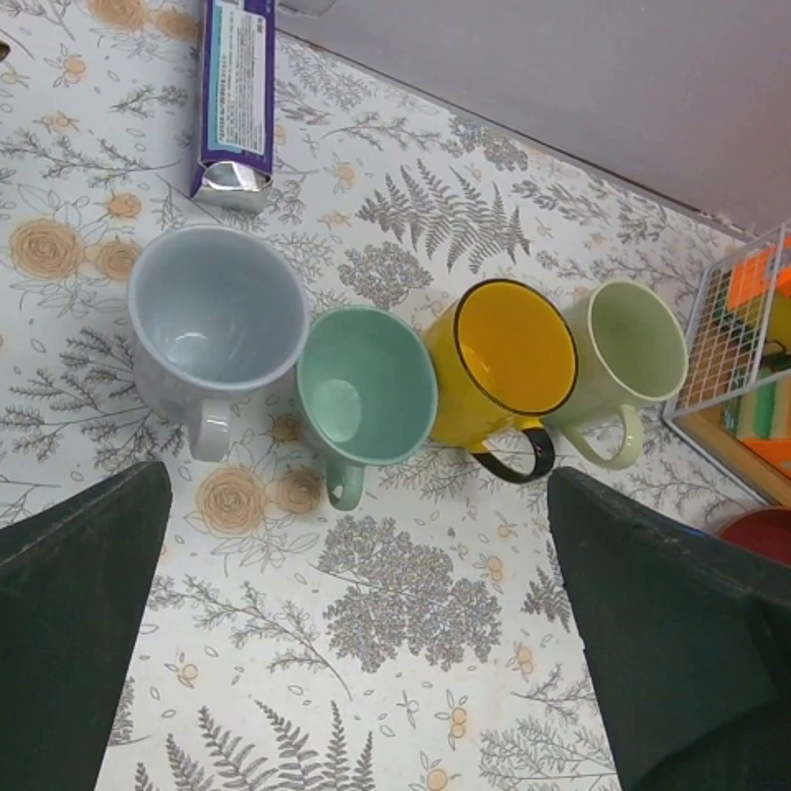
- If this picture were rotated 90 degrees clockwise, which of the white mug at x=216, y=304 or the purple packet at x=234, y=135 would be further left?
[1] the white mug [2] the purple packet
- [1] the white mug
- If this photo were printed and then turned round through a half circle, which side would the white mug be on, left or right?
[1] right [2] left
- [1] right
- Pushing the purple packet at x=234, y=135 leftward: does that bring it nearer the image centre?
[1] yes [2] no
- [2] no
